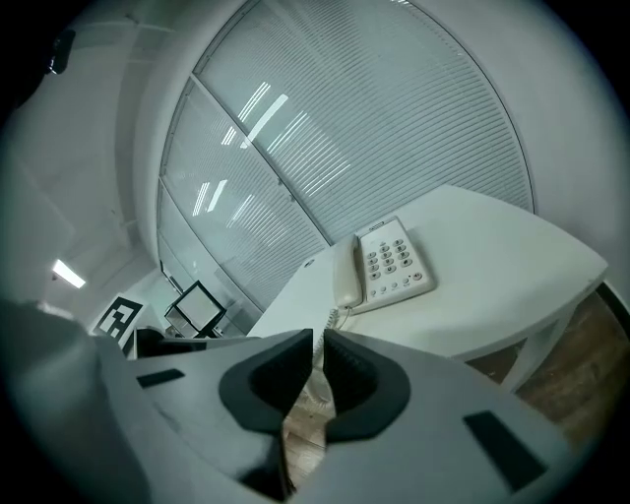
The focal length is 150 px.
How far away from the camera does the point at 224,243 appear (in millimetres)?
1164

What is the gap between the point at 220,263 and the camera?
1359 millimetres

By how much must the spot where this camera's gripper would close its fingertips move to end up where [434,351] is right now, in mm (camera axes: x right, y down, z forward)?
(141, 59, 16)

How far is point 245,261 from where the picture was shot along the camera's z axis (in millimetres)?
1168

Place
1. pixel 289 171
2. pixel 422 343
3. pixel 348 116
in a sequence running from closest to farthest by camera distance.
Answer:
pixel 422 343
pixel 348 116
pixel 289 171

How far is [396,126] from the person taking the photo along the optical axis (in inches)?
17.25

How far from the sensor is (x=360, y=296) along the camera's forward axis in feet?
0.767

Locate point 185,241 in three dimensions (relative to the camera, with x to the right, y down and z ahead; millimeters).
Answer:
(-1613, -137, 1490)

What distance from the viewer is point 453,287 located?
0.168m

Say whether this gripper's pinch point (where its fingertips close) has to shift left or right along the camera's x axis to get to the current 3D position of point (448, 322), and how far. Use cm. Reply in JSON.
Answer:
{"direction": "right", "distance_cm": 17.0}

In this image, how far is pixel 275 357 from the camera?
2.48 inches

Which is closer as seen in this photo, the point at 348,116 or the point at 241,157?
the point at 348,116

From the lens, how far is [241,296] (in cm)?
152.7

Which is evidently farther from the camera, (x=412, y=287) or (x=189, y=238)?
(x=189, y=238)

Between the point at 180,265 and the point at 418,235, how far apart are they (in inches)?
120.03

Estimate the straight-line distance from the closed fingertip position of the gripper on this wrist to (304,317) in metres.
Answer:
0.279

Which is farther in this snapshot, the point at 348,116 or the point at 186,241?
the point at 186,241

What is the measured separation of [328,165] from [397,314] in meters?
0.647

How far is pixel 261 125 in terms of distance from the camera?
0.609m

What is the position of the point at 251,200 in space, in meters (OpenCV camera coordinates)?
(-0.398, -0.323, 0.846)

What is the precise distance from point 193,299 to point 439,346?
6.679 ft

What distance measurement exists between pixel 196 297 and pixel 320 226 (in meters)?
1.656

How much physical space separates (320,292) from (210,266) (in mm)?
1617

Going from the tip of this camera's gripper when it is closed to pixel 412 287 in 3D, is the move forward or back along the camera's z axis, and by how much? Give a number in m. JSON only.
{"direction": "forward", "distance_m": 0.084}

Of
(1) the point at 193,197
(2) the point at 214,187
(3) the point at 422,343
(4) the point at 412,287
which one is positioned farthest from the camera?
(1) the point at 193,197

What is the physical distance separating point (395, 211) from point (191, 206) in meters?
1.613

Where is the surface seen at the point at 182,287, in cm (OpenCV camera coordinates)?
(-304.2, 80.2, 267.2)
